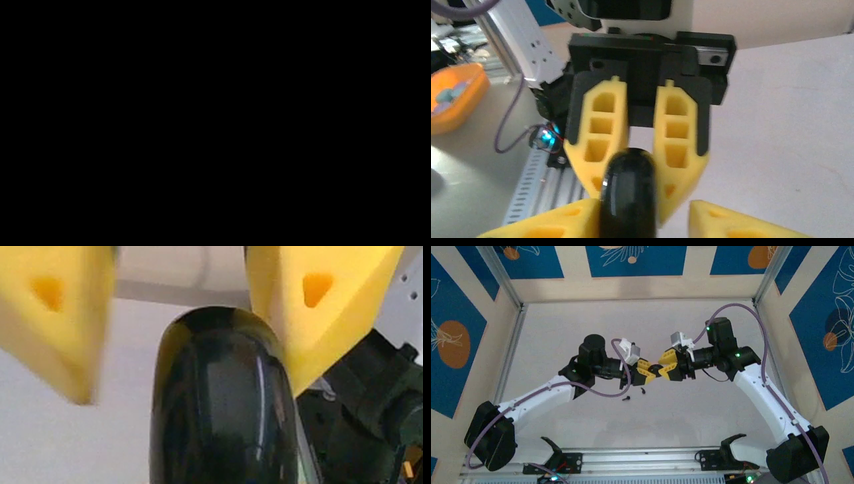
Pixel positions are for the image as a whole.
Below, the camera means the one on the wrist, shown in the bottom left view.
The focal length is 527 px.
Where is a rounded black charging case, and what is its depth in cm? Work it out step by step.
Location: (226, 471)
Opposite edges: (149, 467), (298, 467)
Size in pixels = 298 - 149 = 149 px
Physical size ≈ 1.9 cm
Depth = focal length · physical size / size in pixels = 527 · 1.9 / 149 = 6.7 cm
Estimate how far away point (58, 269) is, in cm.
8.5
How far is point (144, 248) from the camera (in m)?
0.685
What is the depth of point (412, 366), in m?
0.371
